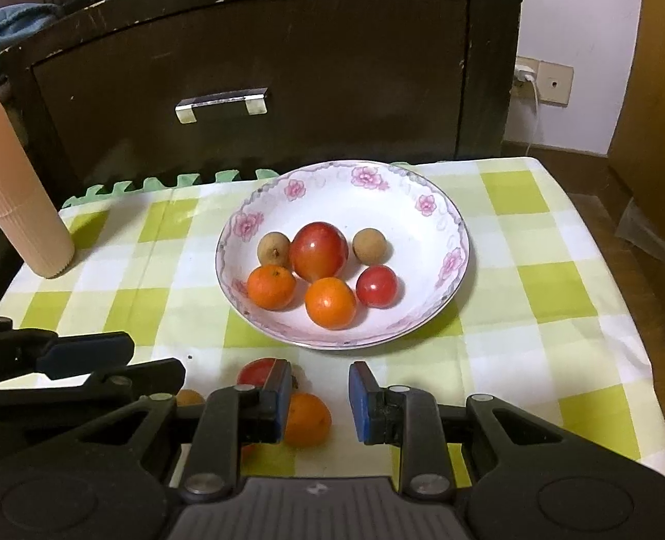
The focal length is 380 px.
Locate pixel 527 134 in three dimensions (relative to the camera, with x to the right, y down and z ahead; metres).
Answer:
(0.436, -0.303, 0.738)

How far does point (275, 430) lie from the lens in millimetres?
97

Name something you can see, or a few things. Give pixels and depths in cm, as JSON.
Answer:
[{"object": "white floral bowl", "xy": [463, 243], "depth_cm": 26.0}, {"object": "pink ribbed case", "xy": [10, 192], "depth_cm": 23.8}]

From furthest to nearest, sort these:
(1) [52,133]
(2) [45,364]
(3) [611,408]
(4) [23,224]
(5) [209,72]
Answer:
(1) [52,133]
(5) [209,72]
(4) [23,224]
(3) [611,408]
(2) [45,364]

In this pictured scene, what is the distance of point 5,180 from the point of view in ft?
0.751

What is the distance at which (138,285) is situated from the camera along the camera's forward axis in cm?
30.5

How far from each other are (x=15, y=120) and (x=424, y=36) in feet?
1.591

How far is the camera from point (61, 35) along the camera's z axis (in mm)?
265

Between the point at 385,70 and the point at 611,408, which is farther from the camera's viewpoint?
the point at 385,70

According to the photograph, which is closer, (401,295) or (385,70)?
(401,295)

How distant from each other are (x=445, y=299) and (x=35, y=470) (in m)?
0.223

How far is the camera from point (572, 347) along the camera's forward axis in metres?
0.231

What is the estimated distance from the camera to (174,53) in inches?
11.77

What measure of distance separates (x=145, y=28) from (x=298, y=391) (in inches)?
13.58

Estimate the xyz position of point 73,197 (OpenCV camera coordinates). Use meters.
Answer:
(-0.334, -0.098, 0.408)

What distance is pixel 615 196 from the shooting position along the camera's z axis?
0.715 meters

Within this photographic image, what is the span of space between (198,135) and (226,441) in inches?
14.44

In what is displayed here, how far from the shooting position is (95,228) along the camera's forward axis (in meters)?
0.362
